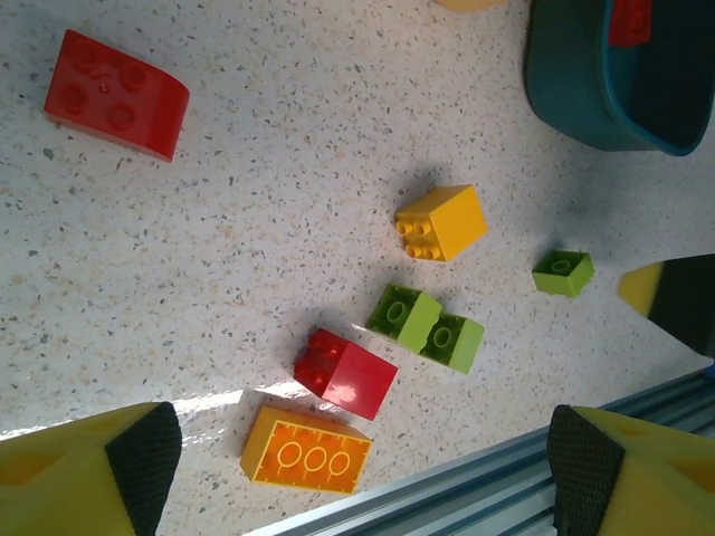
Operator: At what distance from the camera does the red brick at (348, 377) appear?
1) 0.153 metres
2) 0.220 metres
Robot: 2
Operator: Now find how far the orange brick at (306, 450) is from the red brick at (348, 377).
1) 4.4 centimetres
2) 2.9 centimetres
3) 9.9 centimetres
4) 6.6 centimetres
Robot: 1
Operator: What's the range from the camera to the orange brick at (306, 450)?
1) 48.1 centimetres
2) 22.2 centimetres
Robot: 2
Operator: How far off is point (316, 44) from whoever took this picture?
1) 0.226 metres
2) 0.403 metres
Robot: 1
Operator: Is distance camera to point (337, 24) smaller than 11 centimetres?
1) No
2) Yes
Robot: 1
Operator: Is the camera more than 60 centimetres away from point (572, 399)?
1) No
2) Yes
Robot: 1
